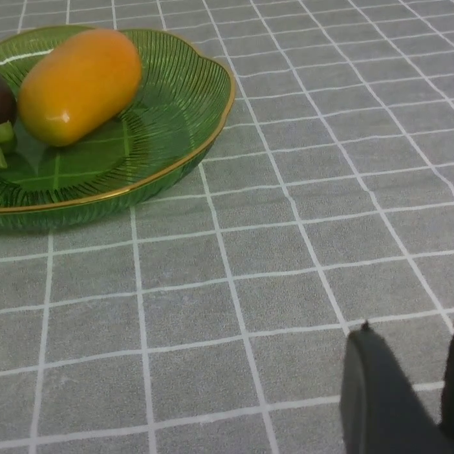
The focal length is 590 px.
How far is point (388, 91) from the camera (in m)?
0.454
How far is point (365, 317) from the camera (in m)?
0.284
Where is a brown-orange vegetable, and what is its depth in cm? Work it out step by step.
Position in the image: (79, 87)
Endpoints: (53, 50), (105, 121)
Span in pixels = sqrt((105 - 53)^2 + (121 - 50)^2) = 88 px
Physical span ≈ 6.1 cm
Depth = focal length * physical span / span in pixels = 590 * 6.1 / 88 = 40.9 cm
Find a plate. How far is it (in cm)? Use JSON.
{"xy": [64, 186], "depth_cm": 38.0}
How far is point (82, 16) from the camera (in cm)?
61.5
